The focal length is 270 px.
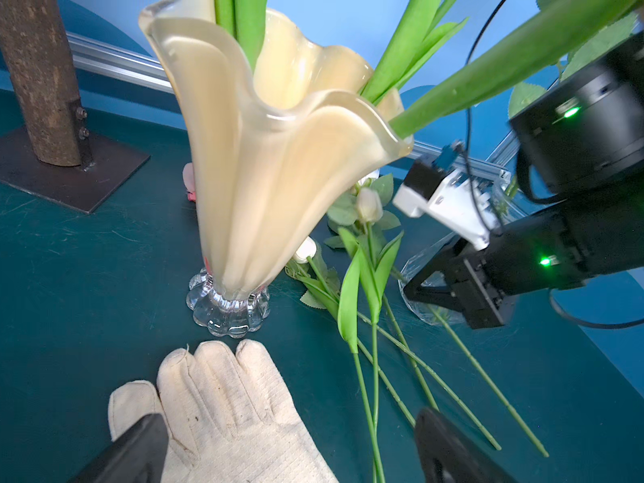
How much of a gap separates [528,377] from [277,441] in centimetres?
38.5

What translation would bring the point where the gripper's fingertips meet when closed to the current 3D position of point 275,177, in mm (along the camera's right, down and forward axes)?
(-14, -86, 48)

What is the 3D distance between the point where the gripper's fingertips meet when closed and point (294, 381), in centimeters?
18.2

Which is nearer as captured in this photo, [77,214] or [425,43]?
[425,43]

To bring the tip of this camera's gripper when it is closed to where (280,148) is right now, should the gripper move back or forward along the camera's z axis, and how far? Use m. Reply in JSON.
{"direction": "forward", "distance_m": 0.029}

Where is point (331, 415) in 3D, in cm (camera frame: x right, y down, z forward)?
(0.7, 15.6, 25.3)

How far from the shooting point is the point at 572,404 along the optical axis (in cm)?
41.4

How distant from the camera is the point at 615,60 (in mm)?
165

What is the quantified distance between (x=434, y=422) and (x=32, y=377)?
267mm

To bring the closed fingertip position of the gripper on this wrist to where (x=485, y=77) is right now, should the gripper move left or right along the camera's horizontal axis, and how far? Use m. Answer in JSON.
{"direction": "right", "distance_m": 0.070}

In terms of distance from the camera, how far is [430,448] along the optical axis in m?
0.087

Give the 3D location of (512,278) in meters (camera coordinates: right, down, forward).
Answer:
(0.152, 0.029, 0.236)

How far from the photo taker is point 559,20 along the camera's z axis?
0.300 ft

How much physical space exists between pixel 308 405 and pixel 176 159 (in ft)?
1.170

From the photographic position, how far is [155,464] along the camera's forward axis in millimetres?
69

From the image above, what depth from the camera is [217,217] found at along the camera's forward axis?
17.5 cm

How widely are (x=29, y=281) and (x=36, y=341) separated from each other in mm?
57

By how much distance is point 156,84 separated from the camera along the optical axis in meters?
0.379

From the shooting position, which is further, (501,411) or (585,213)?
(501,411)

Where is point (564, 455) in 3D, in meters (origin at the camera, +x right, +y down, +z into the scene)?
(0.292, 0.244, 0.348)

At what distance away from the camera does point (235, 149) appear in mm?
134

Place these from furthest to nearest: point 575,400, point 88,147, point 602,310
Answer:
point 602,310 → point 575,400 → point 88,147

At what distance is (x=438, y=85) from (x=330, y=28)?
44.1 centimetres

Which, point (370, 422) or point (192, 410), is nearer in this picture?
point (192, 410)

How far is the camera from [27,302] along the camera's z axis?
0.652 feet

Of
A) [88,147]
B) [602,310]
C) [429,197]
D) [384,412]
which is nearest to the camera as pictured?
[429,197]

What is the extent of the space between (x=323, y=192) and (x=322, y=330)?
0.191 m
